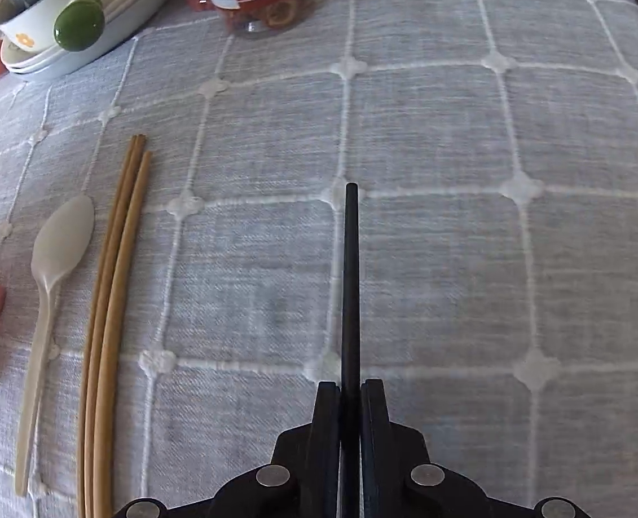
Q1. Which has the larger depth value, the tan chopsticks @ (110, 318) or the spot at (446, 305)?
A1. The tan chopsticks @ (110, 318).

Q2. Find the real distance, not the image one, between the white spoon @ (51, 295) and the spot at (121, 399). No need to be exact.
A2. 7cm.

